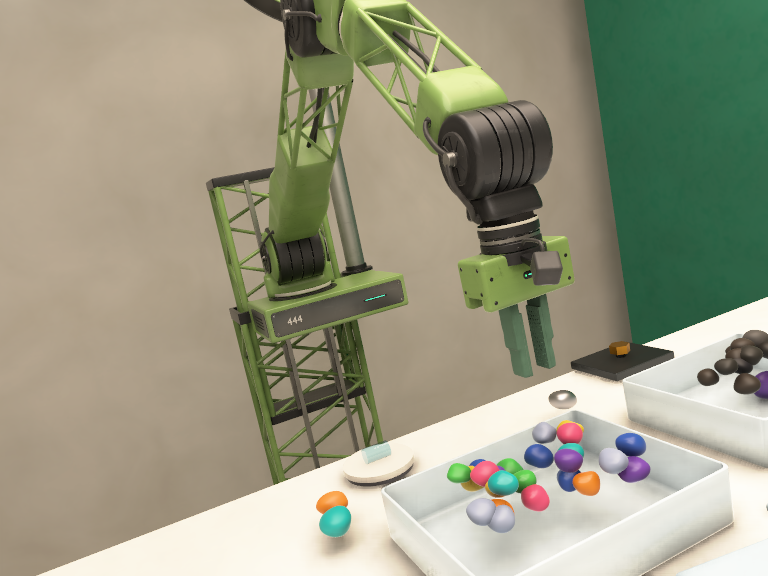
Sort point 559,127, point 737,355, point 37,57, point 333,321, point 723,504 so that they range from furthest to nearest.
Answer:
point 559,127, point 37,57, point 333,321, point 737,355, point 723,504

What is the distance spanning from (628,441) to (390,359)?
79.95 inches

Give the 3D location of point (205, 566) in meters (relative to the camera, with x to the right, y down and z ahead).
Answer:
(-0.206, 0.321, 0.710)

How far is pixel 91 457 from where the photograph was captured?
2.191 m

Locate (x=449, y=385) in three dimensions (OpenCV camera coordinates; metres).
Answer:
(0.294, 0.437, 2.761)

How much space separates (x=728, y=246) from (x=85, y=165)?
233.6cm

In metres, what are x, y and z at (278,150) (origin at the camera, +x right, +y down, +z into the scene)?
(-0.209, -0.273, 1.222)

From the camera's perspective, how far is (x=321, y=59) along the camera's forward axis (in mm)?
979

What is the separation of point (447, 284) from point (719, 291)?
1.073 meters

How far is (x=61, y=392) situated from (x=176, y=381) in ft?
1.246

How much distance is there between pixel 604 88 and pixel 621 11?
1.011ft

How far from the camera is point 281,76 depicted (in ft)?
7.761

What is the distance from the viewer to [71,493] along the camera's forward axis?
2.173 m

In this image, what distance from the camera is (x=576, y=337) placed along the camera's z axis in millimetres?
3033

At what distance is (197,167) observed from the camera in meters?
2.266

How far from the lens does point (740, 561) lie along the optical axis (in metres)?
0.529

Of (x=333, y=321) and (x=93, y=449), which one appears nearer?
(x=333, y=321)

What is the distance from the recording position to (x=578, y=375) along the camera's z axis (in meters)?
1.061

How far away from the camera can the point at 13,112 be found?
79.66 inches

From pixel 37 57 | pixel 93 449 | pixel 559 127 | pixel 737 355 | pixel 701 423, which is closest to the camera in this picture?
pixel 701 423

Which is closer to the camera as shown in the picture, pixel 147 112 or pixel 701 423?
pixel 701 423

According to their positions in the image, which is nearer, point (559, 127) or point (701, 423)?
point (701, 423)

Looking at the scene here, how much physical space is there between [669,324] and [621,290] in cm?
49.8
